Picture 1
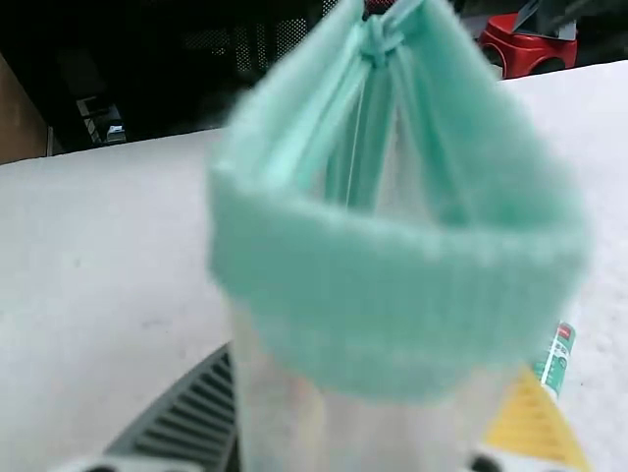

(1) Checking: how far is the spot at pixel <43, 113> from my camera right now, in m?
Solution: 1.340 m.
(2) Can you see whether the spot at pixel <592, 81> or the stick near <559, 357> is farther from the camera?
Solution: The spot at pixel <592, 81>.
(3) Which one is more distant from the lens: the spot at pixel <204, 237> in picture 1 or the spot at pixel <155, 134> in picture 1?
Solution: The spot at pixel <155, 134> in picture 1.
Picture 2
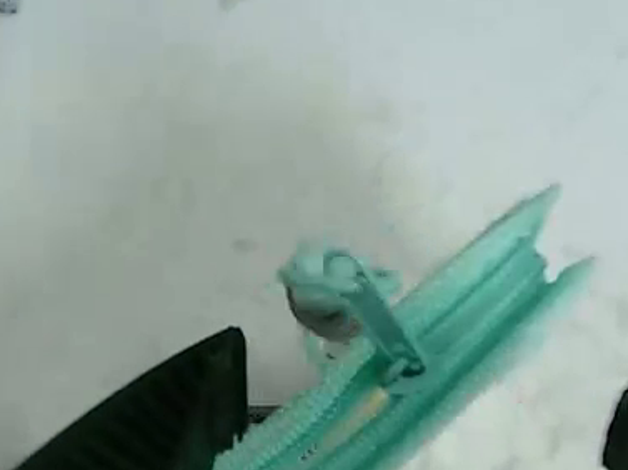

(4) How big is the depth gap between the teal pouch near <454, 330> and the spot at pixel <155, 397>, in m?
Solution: 0.053 m.
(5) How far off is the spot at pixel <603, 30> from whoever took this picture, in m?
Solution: 0.360 m.
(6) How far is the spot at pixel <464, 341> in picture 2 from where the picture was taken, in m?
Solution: 0.167 m.
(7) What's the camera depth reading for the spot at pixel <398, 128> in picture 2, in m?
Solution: 0.368 m.
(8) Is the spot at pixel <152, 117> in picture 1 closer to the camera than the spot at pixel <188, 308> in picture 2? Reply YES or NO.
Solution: NO.
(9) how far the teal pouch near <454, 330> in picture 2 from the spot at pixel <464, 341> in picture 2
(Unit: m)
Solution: 0.003 m.
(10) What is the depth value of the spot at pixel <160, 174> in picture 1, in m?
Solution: 0.413 m.
